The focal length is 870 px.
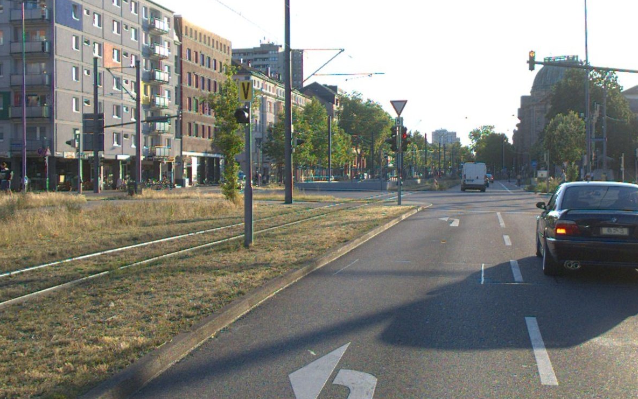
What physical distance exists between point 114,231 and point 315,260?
34.8ft

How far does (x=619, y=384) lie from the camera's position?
6454 mm

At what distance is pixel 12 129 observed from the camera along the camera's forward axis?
8118cm

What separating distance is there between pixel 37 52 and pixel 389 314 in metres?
76.0

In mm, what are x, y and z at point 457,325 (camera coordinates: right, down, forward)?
(1395, 1204, 8699)

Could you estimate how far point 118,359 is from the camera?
6691mm

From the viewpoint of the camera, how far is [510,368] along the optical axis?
6.92 metres

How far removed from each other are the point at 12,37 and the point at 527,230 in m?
68.9

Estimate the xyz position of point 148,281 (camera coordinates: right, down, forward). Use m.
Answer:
(-2.22, 1.02, 11.55)

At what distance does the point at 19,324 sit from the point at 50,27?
76846 millimetres

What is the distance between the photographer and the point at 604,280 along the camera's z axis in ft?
40.8

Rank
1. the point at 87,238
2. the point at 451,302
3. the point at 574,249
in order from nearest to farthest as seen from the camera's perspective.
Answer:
the point at 451,302
the point at 574,249
the point at 87,238

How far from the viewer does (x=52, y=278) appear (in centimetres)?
1290

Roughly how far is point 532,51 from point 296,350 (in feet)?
108

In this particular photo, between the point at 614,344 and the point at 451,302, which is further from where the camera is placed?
the point at 451,302

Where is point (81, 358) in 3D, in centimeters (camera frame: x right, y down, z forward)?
(-180, 115, 674)

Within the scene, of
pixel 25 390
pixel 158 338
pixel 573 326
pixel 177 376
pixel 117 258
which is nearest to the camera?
pixel 25 390

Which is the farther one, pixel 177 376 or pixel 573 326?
pixel 573 326

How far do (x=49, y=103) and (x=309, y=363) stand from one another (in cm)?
7834

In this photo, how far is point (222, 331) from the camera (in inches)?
327

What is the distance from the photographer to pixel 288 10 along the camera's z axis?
41.2 metres

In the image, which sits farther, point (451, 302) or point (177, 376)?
point (451, 302)

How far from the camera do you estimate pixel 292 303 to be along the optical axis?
10110 mm
